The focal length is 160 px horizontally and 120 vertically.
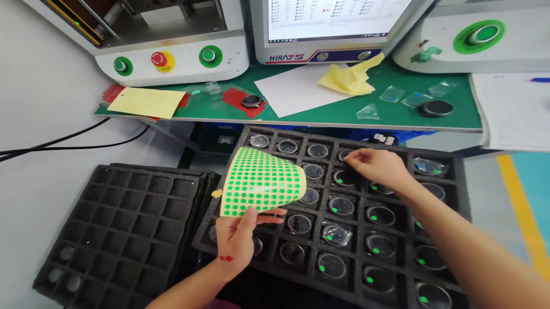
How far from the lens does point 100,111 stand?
14.20 inches

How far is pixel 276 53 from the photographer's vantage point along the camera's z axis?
370 millimetres

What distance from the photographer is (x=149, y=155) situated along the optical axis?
626 millimetres

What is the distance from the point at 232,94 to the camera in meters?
0.381

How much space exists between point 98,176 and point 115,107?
0.290 metres

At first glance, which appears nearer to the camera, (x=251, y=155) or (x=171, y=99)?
(x=251, y=155)

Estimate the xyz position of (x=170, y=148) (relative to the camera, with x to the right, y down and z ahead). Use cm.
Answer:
(-56.8, -4.7, 75.1)

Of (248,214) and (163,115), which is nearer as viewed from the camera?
(248,214)

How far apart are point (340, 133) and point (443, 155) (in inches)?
18.29

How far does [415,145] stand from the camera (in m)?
0.953

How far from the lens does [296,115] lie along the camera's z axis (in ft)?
1.162

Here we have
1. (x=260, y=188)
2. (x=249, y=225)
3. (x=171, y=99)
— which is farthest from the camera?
(x=171, y=99)

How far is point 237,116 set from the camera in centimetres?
35.6

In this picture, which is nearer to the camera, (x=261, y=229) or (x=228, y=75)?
(x=261, y=229)

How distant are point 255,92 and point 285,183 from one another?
0.308 meters

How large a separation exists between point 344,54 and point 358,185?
1.365 ft

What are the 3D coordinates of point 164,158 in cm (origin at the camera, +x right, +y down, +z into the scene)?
(-58.0, 3.1, 72.0)

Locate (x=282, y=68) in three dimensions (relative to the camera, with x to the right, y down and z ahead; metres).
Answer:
(0.014, -0.292, 0.417)

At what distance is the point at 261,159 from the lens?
0.269m

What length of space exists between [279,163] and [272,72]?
0.339m

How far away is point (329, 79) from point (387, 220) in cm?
41.3

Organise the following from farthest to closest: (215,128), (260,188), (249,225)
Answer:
(215,128) → (260,188) → (249,225)

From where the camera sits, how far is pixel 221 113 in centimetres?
36.4
